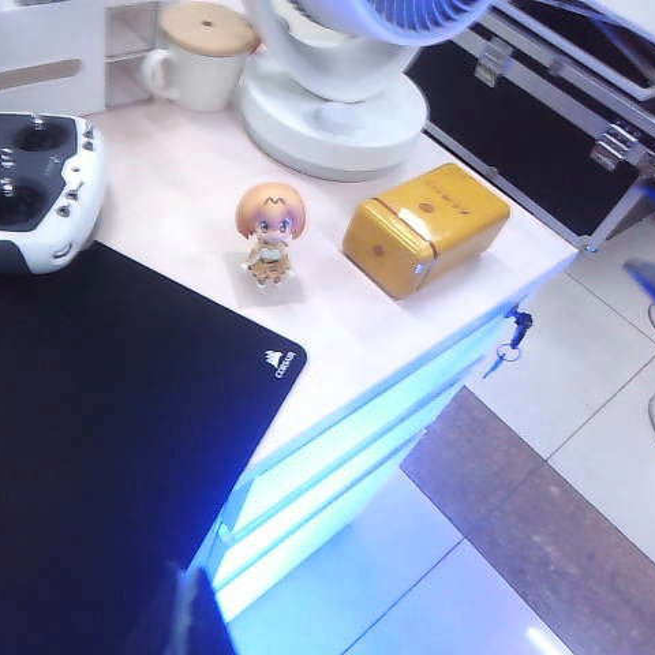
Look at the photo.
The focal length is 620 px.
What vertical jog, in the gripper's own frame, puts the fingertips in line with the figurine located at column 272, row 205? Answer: 6.7 cm down
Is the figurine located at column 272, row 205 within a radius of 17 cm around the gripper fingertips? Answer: nope
